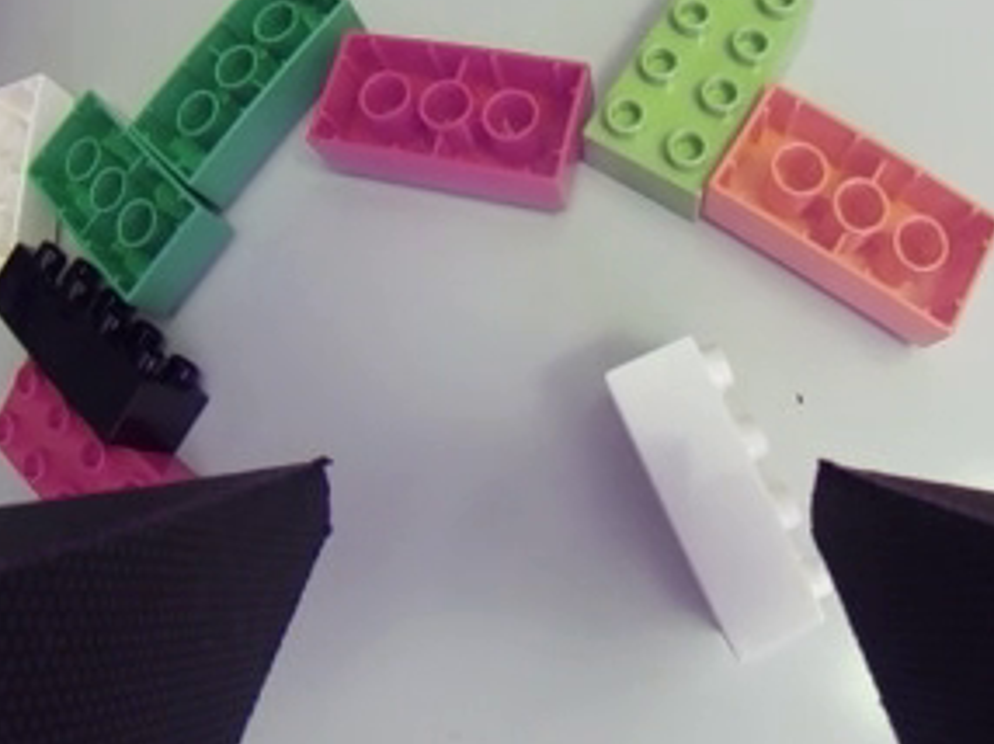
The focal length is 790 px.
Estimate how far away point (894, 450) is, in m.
0.17
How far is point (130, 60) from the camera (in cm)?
21.9
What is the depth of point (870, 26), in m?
0.20
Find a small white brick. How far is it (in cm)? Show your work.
Position in the image: (714, 495)
Opposite edges: (667, 521), (761, 477)
Size in the image = sqrt((761 - 667)^2 + (521 - 477)^2) = 104 px
True size ≈ 2.0 cm
Depth = focal length * true size / size in the image = 790 * 2.0 / 104 = 15.2 cm
